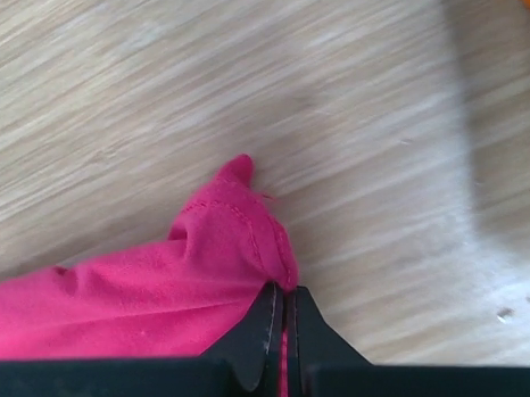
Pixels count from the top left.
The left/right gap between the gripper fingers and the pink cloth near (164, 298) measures 4.1 cm left.
